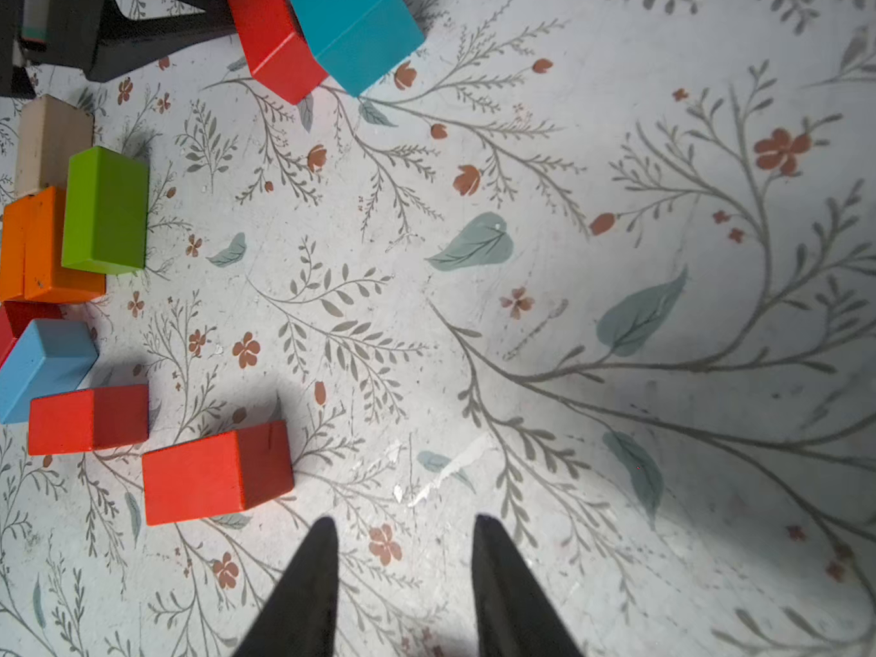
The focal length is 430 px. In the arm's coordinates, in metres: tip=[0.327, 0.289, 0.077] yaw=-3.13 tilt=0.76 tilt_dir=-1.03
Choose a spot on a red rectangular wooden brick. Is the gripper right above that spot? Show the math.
Red rectangular wooden brick: pixel (217, 474)
Where the gripper would land: (492, 482)
Error right in the picture ≈ -0.104 m
Error up in the picture ≈ -0.002 m
Picture right, in the arm's axes = (cos(yaw), sin(yaw)) = (cos(-3.13), sin(-3.13)) = (-1.000, -0.012)
Picture up, in the arm's axes = (-sin(yaw), cos(yaw)) = (0.012, -1.000)
Move = error right × picture right + error up × picture up = -0.104 × (-1.000, -0.012) + (-0.002) × (0.012, -1.000) = (0.104, 0.003) m
Goal = tip + move = (0.327, 0.289) + (0.104, 0.003) = (0.431, 0.292) m
Distance to move = √(0.104² + 0.003²) = 0.104 m
Lined up (within 0.02 m)? 0.104 ≥ 0.02, so no
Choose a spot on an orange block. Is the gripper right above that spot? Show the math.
Orange block: pixel (11, 284)
Where the gripper would land: (492, 482)
Error right in the picture ≈ -0.286 m
Error up in the picture ≈ 0.084 m
Picture right, in the arm's axes = (cos(yaw), sin(yaw)) = (cos(-3.13), sin(-3.13)) = (-1.000, -0.012)
Picture up, in the arm's axes = (-sin(yaw), cos(yaw)) = (0.012, -1.000)
Move = error right × picture right + error up × picture up = -0.286 × (-1.000, -0.012) + 0.084 × (0.012, -1.000) = (0.287, -0.081) m
Goal = tip + move = (0.327, 0.289) + (0.287, -0.081) = (0.614, 0.208) m
Distance to move = √(0.287² + (-0.081)²) = 0.298 m
Lined up (within 0.02 m)? 0.298 ≥ 0.02, so no
